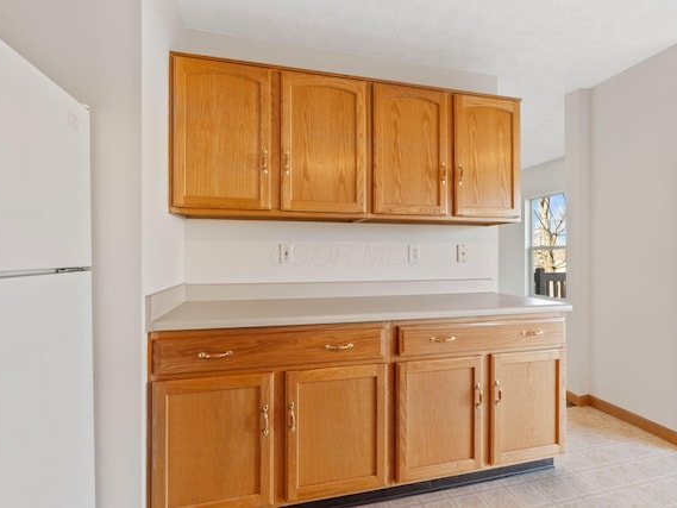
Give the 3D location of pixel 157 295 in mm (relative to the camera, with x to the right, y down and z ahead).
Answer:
(-718, 166, 1492)

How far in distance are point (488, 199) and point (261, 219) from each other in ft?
4.30

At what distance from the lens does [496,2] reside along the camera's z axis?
5.96ft

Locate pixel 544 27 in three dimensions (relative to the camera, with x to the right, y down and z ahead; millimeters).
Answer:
(1125, -1233, 2017)

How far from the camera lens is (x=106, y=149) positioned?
4.41ft

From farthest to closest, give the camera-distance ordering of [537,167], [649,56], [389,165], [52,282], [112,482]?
[537,167] → [649,56] → [389,165] → [112,482] → [52,282]

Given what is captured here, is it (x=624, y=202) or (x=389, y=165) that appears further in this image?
(x=624, y=202)

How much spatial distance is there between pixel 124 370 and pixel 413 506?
55.3 inches

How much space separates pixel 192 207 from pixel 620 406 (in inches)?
122

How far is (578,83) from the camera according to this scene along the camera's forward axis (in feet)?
9.06

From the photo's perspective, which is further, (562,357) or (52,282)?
(562,357)

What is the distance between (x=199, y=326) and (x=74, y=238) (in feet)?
1.71

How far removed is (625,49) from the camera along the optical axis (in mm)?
2282

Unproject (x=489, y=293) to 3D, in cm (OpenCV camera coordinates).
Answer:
(100, 26, 243)

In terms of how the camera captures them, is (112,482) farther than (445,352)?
No

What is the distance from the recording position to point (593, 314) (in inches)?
111

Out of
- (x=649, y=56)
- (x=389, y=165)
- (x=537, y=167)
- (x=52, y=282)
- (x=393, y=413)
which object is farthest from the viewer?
(x=537, y=167)

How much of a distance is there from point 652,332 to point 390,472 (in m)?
1.99

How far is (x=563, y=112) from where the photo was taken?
3287mm

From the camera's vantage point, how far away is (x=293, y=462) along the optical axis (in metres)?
1.57

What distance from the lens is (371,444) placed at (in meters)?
1.67

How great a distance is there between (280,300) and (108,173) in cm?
105

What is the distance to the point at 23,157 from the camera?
941 mm
